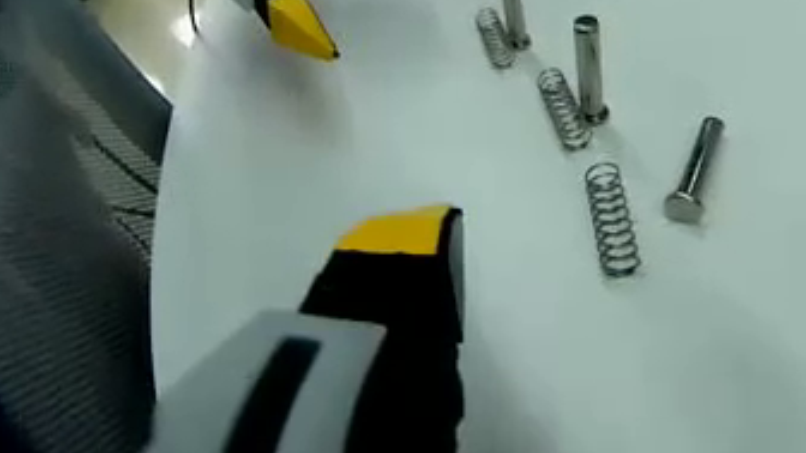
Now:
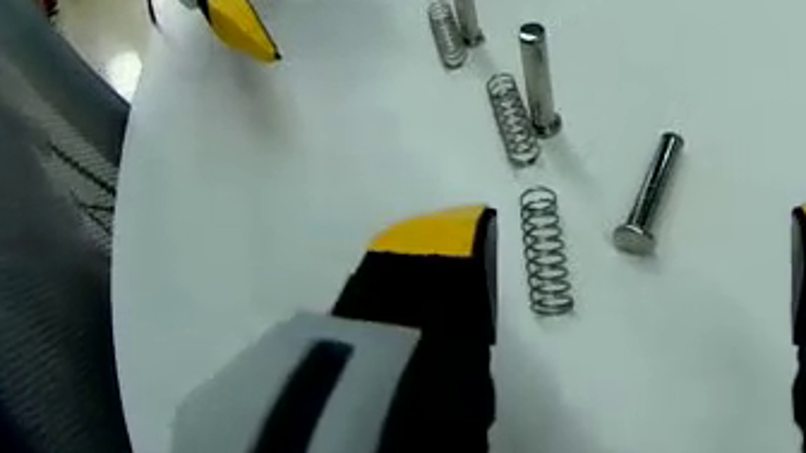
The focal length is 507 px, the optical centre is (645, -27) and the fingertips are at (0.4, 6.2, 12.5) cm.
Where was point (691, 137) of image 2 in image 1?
[730, 123]
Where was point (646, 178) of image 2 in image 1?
[692, 157]
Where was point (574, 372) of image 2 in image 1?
[621, 346]
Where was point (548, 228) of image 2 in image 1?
[613, 200]
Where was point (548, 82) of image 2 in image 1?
[598, 74]
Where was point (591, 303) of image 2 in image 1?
[648, 268]
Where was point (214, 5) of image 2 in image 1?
[275, 6]
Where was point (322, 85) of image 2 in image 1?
[372, 85]
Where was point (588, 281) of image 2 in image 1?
[647, 247]
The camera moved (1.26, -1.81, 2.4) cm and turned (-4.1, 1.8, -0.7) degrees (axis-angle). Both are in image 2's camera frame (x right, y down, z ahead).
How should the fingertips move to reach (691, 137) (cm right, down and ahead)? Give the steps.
Same point in image 1: (730, 123)
Lens distortion: small
Without the rotation = (730, 123) rotated by (4.1, -1.8, 0.7) degrees = (711, 85)
Shift in y = 85 − 137 = -52 px
Pixels from centre = 85 − (-27) = 112 px
Depth = (focal length × move down − pixels from centre × move ahead) ÷ shift = (507 × (-1.81) − 112 × 2.4) ÷ (-52) = (-917.67 − 268.8) ÷ (-52) = -1186.47 ÷ (-52) = 22.8 cm
Right of the camera ≈ 2.2 cm
Down from the camera ≈ 7.8 cm
From the fingertips = (right, down, depth) − fingertips = (2.2, 7.8, 22.8) − (0.4, 6.2, 12.5) = (1.8, 1.6, 10.3) cm
Would closing now pinch that exact spot? no
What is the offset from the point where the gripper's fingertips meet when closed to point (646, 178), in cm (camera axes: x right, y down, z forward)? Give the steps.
Same point in image 1: (692, 157)
Lens distortion: small
Without the rotation = (692, 157) rotated by (4.1, -1.8, 0.7) degrees = (673, 117)
Shift in y = 117 − 178 = -61 px
Pixels from centre = 117 − (-27) = 144 px
Depth = (focal length × move down − pixels from centre × move ahead) ÷ shift = (507 × (-1.81) − 144 × 2.4) ÷ (-61) = (-917.67 − 345.6) ÷ (-61) = -1263.27 ÷ (-61) = 20.7 cm
Right of the camera ≈ 0.1 cm
Down from the camera ≈ 8.9 cm
From the fingertips = (right, down, depth) − fingertips = (0.1, 8.9, 20.7) − (0.4, 6.2, 12.5) = (-0.3, 2.7, 8.2) cm
Would closing now pinch that exact spot? no
